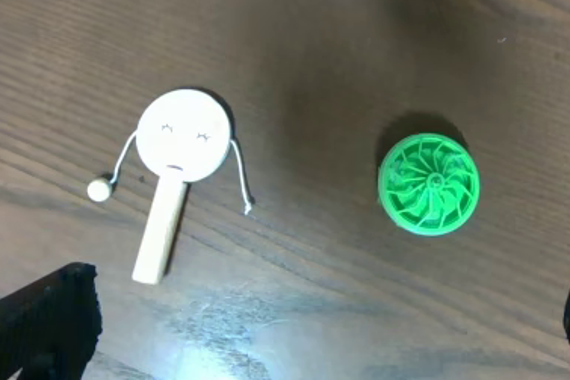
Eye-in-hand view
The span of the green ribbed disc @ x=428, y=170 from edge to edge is 5.1 cm.
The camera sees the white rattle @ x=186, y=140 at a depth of 26.4 cm.
